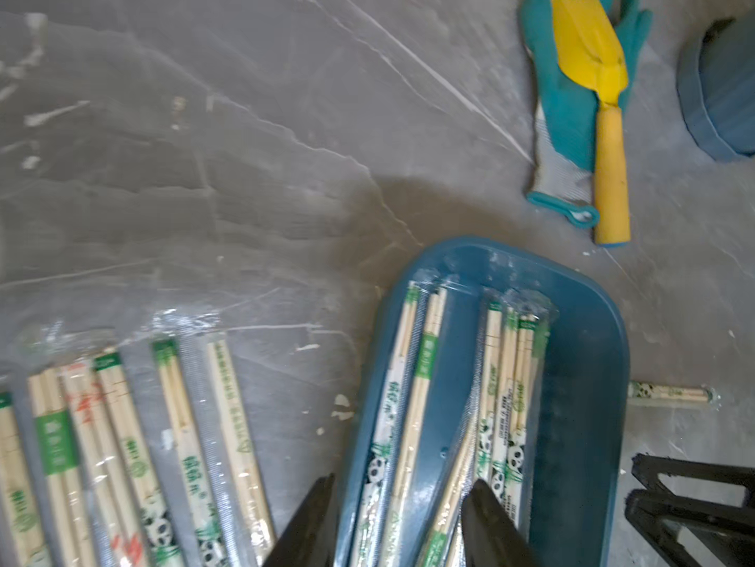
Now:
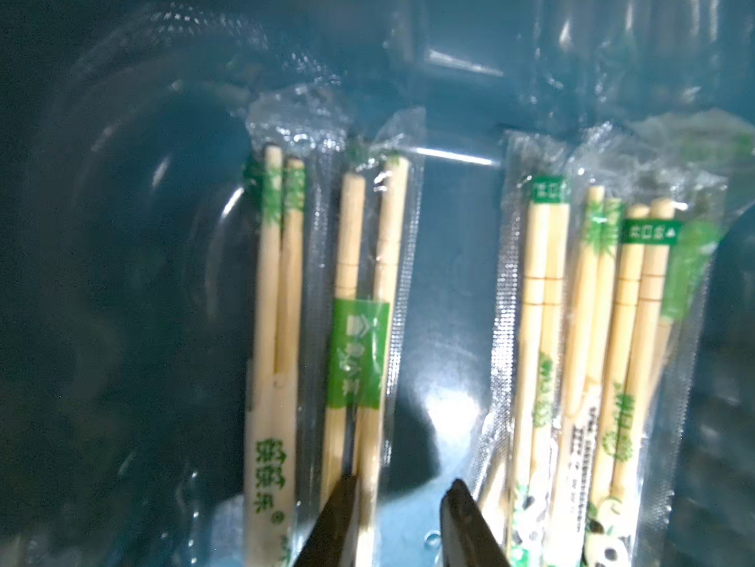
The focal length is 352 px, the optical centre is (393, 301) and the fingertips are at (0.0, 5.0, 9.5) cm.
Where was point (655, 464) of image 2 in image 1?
[532, 416]
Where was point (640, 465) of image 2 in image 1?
[527, 416]
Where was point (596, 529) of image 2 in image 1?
[511, 444]
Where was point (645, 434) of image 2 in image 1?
[529, 402]
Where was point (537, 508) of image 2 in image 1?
[489, 432]
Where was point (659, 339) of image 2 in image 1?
[532, 365]
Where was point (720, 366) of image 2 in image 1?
[557, 381]
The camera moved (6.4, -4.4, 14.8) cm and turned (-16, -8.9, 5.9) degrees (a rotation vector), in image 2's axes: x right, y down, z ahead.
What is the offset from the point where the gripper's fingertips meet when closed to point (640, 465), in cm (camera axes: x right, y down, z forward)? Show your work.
Same point in image 1: (527, 416)
Lens distortion: small
Corrected for the turn = (527, 416) rotated by (16, 8.9, -5.9) degrees = (593, 301)
Parallax in y = 301 - 465 = -164 px
Pixels from centre = 301 - 301 = 0 px
Depth = (focal length * move down - pixels from centre * move ahead) / parallax = (352 * (-4.4) - 0 * 14.8) / (-164) = (-1548.8 - 0) / (-164) = -1548.8 / (-164) = 9.4 cm
Right of the camera: about 6.6 cm
Down from the camera: about 4.1 cm
From the fingertips = (right, down, depth) - fingertips = (6.6, 4.1, 9.4) - (0.0, 5.0, 9.5) = (6.6, -0.9, -0.1) cm
Between the fingers? no
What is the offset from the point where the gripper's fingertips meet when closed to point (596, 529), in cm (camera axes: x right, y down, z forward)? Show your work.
Same point in image 1: (511, 444)
Lens distortion: small
Corrected for the turn = (511, 444) rotated by (16, 8.9, -5.9) degrees = (575, 329)
Parallax in y = 329 - 529 = -200 px
Pixels from centre = 329 - 301 = 28 px
Depth = (focal length * move down - pixels from centre * move ahead) / parallax = (352 * (-4.4) - 28 * 14.8) / (-200) = (-1548.8 - 414.4) / (-200) = -1963.2 / (-200) = 9.8 cm
Right of the camera: about 5.7 cm
Down from the camera: about 6.0 cm
From the fingertips = (right, down, depth) - fingertips = (5.7, 6.0, 9.8) - (0.0, 5.0, 9.5) = (5.7, 1.0, 0.3) cm
Between the fingers? no
